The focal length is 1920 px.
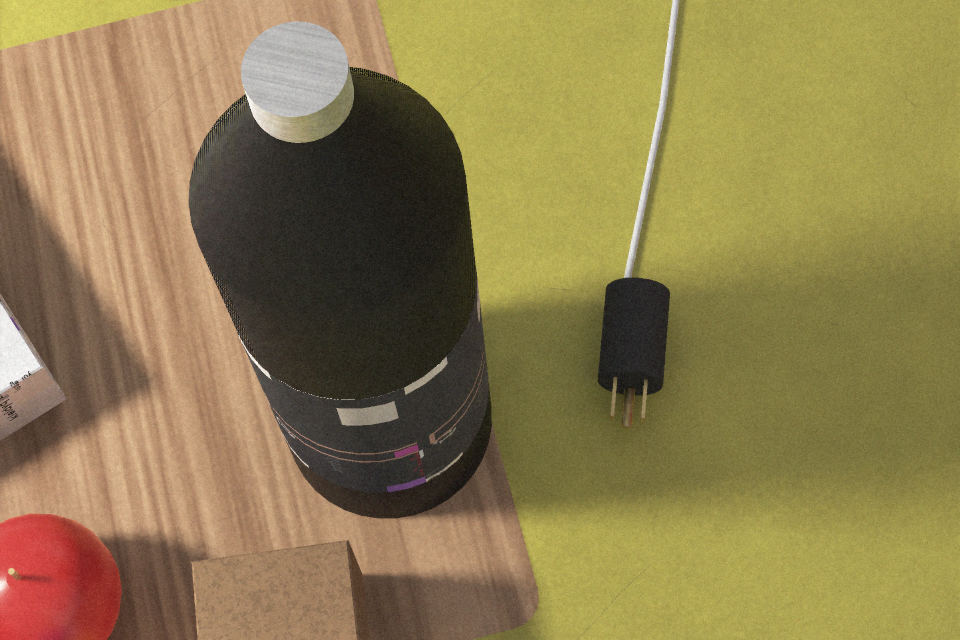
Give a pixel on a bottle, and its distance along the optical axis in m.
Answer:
[349, 272], 0.580 m

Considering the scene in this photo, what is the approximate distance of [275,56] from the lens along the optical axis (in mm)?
535

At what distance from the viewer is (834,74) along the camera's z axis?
2.868 ft

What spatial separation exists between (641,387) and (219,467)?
7.19 inches

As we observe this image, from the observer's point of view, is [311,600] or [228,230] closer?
[228,230]

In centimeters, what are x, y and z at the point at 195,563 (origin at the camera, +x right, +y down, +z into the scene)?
(-11.0, 9.4, 74.5)

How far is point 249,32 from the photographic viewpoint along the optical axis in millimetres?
894

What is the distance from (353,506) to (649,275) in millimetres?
166

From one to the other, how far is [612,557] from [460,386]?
133 millimetres

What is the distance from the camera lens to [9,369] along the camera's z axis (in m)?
0.793

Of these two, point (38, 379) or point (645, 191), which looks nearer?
point (38, 379)

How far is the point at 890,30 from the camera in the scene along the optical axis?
881 millimetres

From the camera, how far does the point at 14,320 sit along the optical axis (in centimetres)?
81.0

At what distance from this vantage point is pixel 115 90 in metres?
0.886

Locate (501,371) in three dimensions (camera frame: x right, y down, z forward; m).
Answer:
(0.009, 0.022, 0.829)

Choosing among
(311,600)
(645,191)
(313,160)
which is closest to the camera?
(313,160)

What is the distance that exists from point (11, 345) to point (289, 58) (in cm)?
31.0

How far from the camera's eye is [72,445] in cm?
82.4
